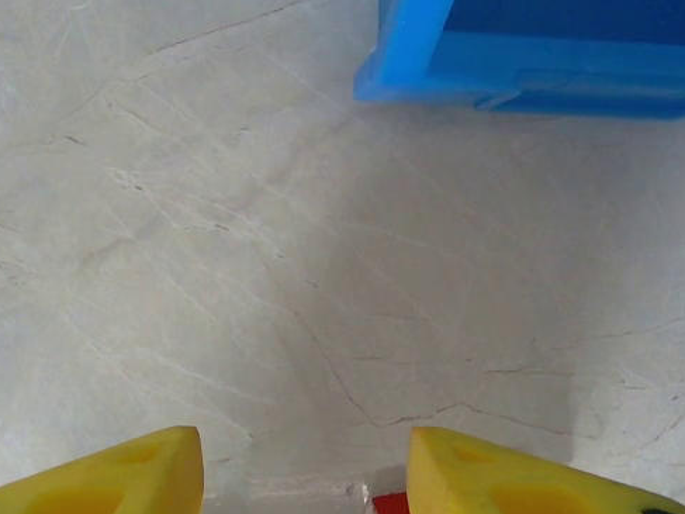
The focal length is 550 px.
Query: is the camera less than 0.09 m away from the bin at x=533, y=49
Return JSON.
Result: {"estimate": false}
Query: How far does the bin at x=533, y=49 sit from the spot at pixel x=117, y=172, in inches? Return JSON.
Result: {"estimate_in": 5.5}
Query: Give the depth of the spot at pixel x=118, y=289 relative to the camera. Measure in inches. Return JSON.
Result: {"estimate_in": 7.6}
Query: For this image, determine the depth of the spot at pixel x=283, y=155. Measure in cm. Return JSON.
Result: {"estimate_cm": 19.8}
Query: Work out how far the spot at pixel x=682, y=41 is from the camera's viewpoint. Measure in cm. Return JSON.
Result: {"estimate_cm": 21.7}
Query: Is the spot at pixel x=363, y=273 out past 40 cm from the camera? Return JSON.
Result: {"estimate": false}
